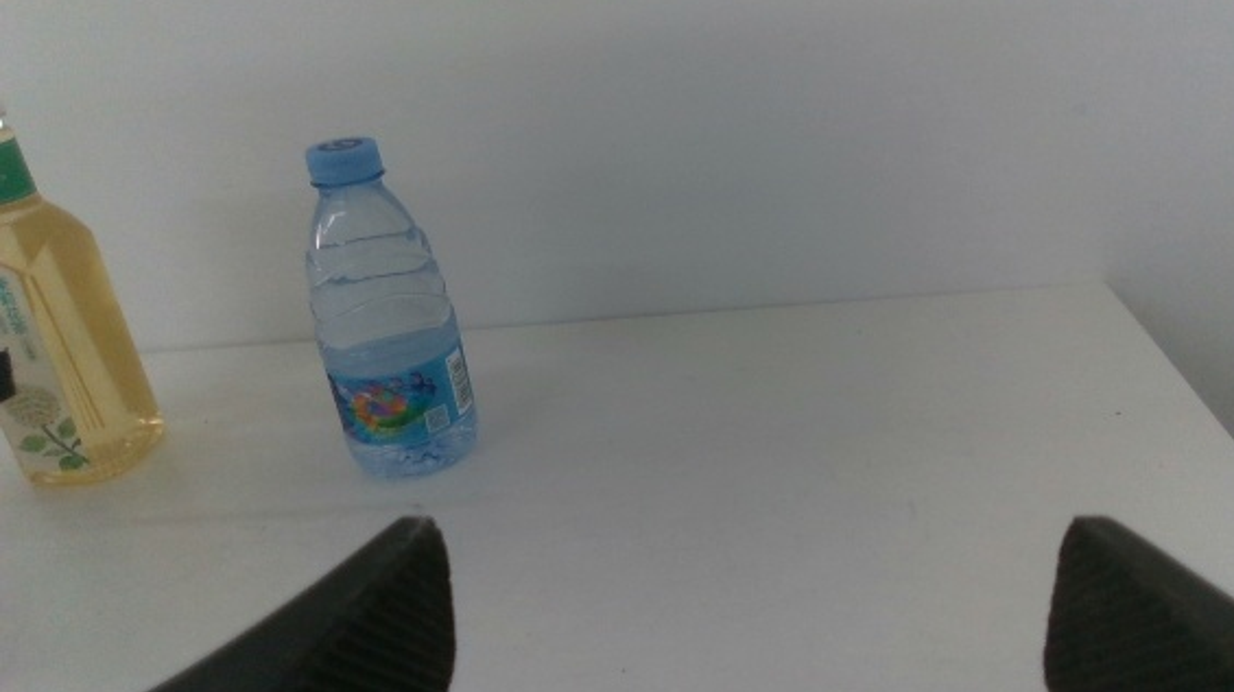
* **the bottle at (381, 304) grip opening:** 64 millimetres
